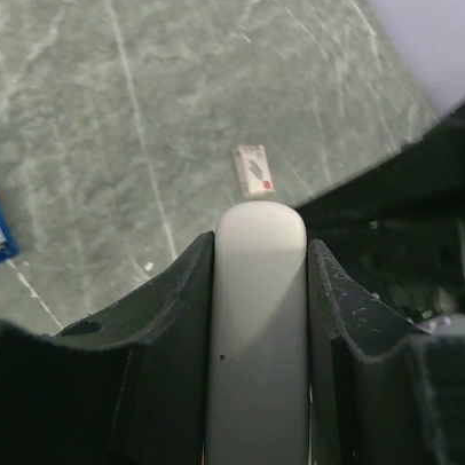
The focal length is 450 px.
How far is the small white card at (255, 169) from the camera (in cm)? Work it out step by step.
Actual size: about 3.4 cm
Edge pixels: (238, 174), (268, 166)
Apparent size = sqrt((268 - 238)^2 + (174 - 166)^2) = 31 px
Depth = focal length * actual size / apparent size = 450 * 3.4 / 31 = 49.4 cm
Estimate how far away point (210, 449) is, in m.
0.111
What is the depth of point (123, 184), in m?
0.404
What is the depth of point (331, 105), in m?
0.584
